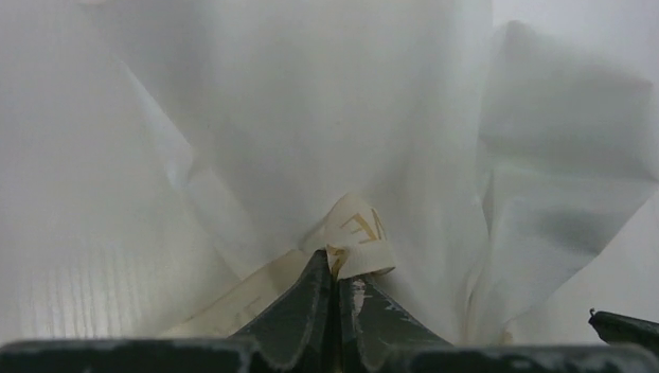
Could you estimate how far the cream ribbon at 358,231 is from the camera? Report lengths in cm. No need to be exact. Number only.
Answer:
13
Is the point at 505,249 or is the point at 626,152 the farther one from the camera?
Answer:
point at 626,152
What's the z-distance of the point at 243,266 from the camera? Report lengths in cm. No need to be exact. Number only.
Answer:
18
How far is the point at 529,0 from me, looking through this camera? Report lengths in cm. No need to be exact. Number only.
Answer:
24
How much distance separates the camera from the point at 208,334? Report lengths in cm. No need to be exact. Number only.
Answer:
17
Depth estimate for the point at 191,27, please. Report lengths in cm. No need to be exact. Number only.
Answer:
19
